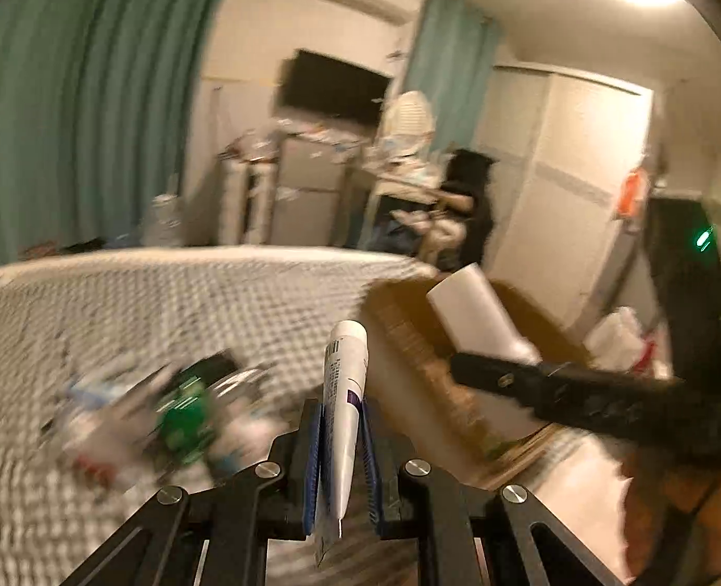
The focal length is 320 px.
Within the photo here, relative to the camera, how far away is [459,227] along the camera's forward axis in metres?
1.705

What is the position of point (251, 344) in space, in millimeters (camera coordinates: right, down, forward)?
(-151, 70, 421)

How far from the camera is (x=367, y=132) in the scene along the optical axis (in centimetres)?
212.4

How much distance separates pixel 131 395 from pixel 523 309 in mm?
491

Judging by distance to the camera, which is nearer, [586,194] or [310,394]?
[310,394]

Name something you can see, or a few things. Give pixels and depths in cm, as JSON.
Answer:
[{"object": "tube", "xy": [343, 417], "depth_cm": 11.6}]

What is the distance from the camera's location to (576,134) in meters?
1.695

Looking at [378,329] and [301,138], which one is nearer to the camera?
[378,329]

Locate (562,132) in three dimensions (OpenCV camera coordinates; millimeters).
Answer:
(1484, -1213, 1792)

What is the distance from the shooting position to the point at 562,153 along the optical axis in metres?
1.826

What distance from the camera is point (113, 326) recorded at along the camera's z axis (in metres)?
0.357

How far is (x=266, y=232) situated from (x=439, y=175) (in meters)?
1.478

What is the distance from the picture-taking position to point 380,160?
6.921 feet

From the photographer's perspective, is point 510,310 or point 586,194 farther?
point 586,194

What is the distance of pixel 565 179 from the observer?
184.0cm

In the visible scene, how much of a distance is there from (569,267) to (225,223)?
86.63 inches

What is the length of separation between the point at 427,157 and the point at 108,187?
2.349 m

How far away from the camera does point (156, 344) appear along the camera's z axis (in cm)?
36.1
